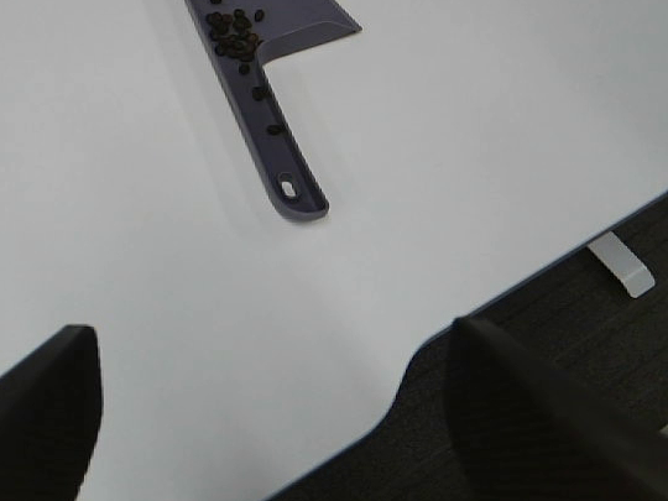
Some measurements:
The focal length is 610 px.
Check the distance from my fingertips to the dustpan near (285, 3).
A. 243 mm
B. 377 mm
B. 377 mm

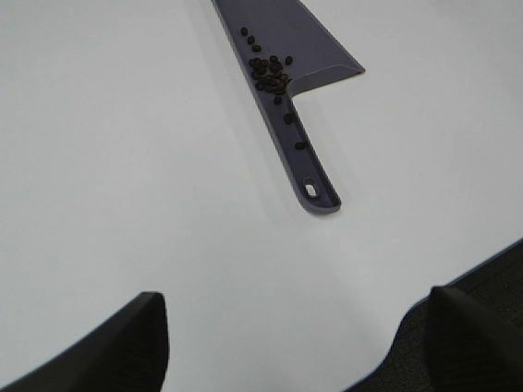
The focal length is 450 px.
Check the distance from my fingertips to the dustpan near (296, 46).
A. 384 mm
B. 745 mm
A. 384 mm

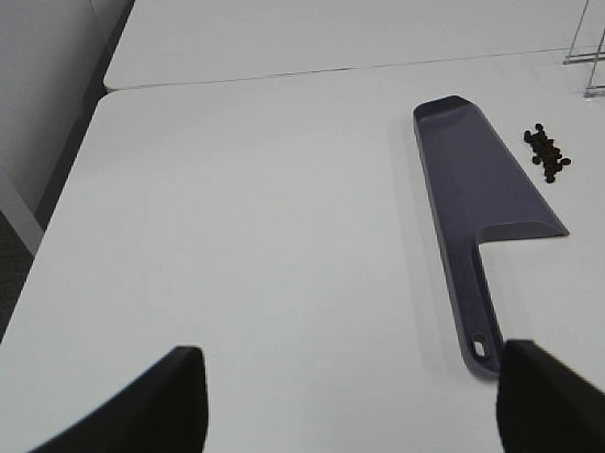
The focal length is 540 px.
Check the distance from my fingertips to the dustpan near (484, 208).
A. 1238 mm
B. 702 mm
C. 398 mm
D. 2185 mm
C. 398 mm

